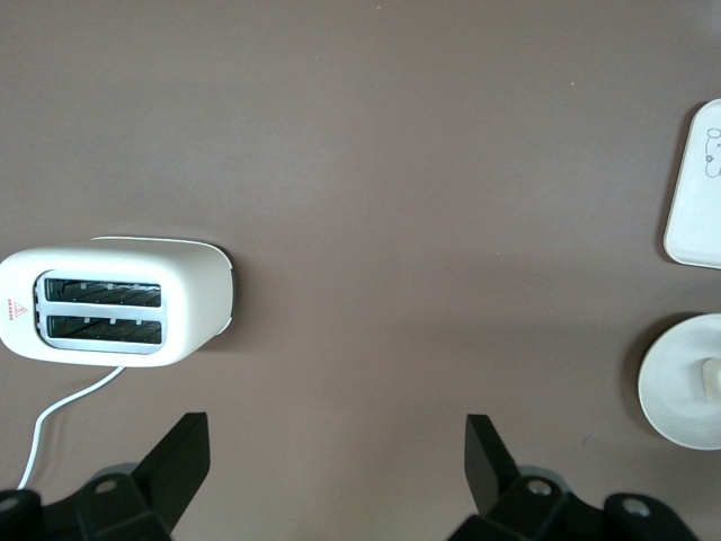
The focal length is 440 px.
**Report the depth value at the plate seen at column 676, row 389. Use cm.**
63.6 centimeters

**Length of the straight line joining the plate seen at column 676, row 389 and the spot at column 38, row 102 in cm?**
99.3 centimeters

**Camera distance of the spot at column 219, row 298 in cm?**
56.3 centimeters

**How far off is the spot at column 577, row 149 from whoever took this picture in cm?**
59.4 centimeters

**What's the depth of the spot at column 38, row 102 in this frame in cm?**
59.5 centimeters

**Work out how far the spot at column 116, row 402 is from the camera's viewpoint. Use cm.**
65.9 centimeters

